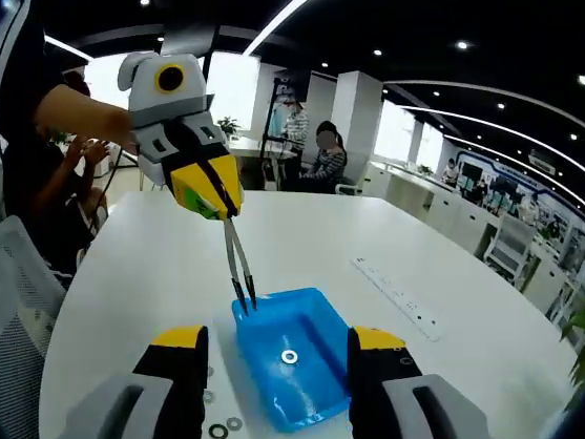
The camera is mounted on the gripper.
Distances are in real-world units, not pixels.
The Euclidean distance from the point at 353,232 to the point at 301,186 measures 1.6 m.
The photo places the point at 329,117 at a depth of 4.6 m.
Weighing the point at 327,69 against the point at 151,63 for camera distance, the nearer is the point at 151,63.
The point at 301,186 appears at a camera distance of 2.2 m.
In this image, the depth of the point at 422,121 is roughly 5.1 m.
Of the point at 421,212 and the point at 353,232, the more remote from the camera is the point at 421,212.
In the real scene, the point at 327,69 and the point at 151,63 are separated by 5.0 m, point to point.
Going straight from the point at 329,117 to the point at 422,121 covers 3.0 m.
